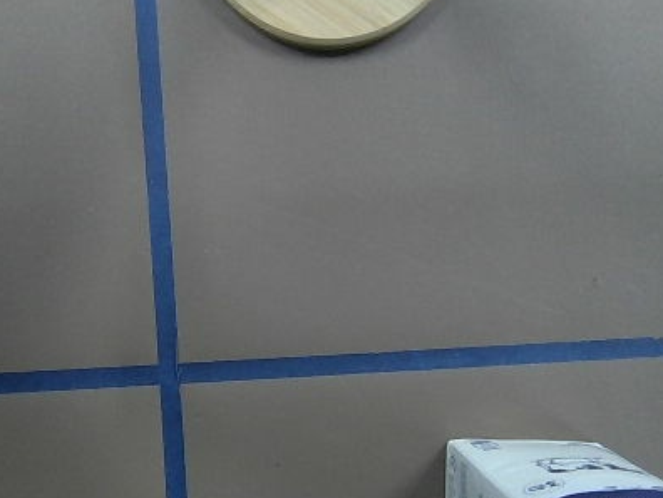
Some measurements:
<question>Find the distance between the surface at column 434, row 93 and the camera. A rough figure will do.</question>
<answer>370 mm</answer>
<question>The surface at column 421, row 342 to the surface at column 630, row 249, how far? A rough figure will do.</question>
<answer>109 mm</answer>
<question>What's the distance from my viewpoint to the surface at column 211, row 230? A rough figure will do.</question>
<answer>360 mm</answer>
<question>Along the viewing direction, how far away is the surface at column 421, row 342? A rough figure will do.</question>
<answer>369 mm</answer>
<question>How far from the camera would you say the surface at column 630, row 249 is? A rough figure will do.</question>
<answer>379 mm</answer>
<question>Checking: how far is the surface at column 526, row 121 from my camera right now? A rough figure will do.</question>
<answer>374 mm</answer>
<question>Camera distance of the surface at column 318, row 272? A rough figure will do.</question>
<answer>365 mm</answer>
